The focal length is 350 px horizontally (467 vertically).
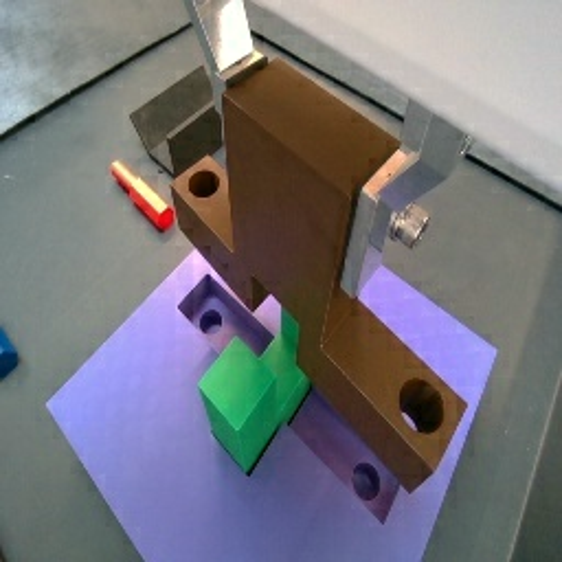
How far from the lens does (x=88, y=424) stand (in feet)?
0.746

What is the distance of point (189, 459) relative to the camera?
0.218 metres

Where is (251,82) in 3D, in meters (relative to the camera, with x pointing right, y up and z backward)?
(-0.009, 0.062, -0.140)

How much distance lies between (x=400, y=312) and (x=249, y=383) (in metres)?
0.142

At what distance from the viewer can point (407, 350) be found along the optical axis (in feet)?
0.556

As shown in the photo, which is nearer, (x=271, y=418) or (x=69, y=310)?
(x=271, y=418)

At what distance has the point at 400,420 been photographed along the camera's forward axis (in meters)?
0.152

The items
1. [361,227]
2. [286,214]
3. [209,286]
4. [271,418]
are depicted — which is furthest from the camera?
[209,286]

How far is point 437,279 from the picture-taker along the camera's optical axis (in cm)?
34.7

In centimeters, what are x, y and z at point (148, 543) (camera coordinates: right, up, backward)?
(-7.3, -11.2, -19.6)

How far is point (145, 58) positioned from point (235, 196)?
50.5cm

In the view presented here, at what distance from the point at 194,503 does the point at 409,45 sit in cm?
20.8

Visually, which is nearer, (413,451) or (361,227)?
(361,227)

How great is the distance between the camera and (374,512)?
8.70 inches

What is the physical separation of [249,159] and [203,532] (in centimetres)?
16.1

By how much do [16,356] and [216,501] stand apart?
0.225 meters

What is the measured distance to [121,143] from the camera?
0.456 metres

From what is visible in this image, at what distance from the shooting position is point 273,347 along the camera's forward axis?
24.1cm

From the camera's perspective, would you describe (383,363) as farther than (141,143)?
No

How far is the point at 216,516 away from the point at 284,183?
155 millimetres

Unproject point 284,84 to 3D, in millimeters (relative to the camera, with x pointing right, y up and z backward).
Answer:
(4, 61, -140)

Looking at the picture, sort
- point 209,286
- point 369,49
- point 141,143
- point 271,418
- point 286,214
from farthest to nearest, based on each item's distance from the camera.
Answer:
1. point 141,143
2. point 209,286
3. point 271,418
4. point 286,214
5. point 369,49

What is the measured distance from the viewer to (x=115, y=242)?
375 millimetres
